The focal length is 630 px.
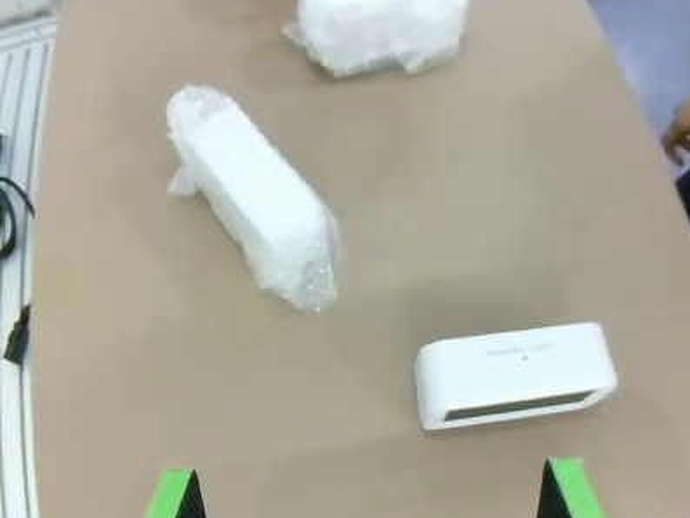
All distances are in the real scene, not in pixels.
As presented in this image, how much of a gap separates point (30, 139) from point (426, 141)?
0.510 meters

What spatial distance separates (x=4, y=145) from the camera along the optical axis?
0.739 m

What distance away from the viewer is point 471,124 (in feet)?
1.899

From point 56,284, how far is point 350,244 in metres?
0.257

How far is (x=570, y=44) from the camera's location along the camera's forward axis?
0.626 m

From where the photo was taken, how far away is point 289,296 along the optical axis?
1.563 feet

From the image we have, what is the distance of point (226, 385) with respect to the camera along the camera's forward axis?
1.563 ft

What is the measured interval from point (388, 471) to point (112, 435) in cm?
21.6

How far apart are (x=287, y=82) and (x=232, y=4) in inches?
5.35

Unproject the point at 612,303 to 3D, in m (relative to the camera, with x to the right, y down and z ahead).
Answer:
(0.226, 0.035, 0.503)

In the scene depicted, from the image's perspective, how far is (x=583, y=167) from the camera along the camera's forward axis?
22.03 inches

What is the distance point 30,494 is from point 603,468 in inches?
21.34

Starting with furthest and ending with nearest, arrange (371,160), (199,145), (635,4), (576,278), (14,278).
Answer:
(635,4) → (14,278) → (371,160) → (576,278) → (199,145)

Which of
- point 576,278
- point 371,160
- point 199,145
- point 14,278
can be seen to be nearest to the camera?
point 199,145

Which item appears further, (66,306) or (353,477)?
(66,306)

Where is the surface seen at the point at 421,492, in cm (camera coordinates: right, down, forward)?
(5.6, 17.1, 44.1)

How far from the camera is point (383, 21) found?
55.2 cm

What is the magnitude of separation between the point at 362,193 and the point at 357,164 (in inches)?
1.21

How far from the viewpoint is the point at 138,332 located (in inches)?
19.49

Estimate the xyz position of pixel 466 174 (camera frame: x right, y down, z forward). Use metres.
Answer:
(0.108, -0.076, 0.555)

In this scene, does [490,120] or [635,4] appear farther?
[635,4]

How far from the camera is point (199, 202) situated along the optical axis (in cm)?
54.5
